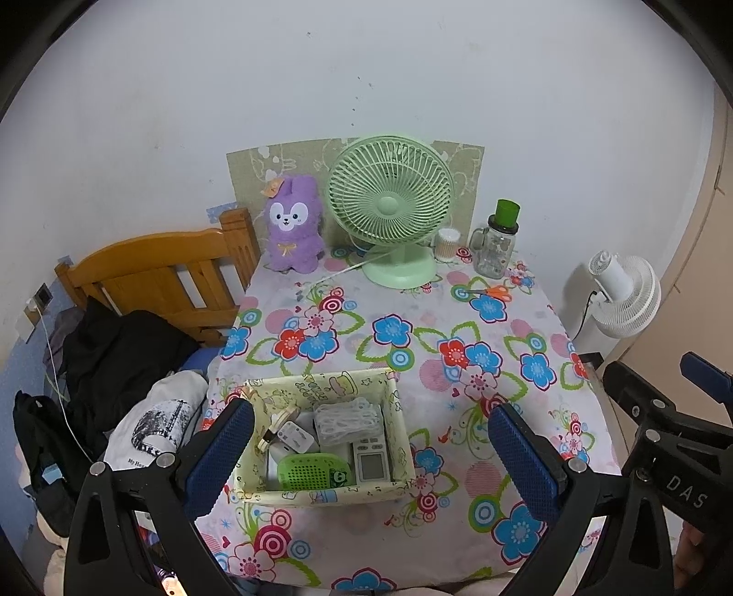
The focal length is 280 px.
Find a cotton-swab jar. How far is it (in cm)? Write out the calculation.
Position in the image: (447, 244)
Edge pixels: (444, 261), (448, 227)
Apparent size = √((448 − 444)² + (261 − 227)²) = 34 px
True size ≈ 8.4 cm
Distance = focal length × true size ÷ apparent size = 280 × 8.4 ÷ 34 = 69.2 cm
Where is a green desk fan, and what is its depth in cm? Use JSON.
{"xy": [392, 206], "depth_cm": 42.1}
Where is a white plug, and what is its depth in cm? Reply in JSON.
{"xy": [296, 436], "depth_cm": 32.2}
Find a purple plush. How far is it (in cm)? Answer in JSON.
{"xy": [293, 227], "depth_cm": 57.2}
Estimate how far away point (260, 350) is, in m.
0.49
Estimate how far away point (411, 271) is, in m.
0.61
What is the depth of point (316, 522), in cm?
29.6
